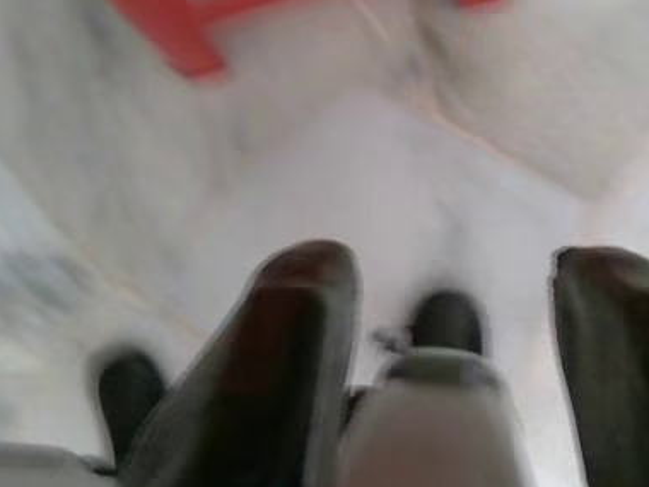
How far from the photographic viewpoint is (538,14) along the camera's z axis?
0.60 m

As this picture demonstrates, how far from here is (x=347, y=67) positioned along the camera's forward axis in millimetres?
637

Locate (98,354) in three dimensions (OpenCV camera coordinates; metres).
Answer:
(-0.214, 0.106, 0.689)

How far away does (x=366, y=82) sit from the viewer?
63.3cm

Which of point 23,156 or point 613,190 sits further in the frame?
point 23,156

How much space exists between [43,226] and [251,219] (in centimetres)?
20.9

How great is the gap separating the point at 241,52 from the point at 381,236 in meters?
0.22

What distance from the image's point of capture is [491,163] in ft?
1.99

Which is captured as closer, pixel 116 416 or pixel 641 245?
pixel 641 245

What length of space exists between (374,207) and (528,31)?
21.2cm

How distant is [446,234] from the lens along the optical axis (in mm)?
616

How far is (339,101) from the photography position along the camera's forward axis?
2.094 ft

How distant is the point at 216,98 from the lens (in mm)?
663

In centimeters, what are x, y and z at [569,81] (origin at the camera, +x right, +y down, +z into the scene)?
(22.0, -14.6, 59.3)

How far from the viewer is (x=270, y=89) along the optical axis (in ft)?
2.14

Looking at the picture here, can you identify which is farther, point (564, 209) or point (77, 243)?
point (77, 243)

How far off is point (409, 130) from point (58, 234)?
0.35 meters

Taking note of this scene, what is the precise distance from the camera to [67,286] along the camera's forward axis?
0.69m

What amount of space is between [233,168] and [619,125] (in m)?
0.35

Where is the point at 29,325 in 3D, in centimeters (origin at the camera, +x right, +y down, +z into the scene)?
(-28.3, 7.9, 70.5)

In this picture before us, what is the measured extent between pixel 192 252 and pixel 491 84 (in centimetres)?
31.8
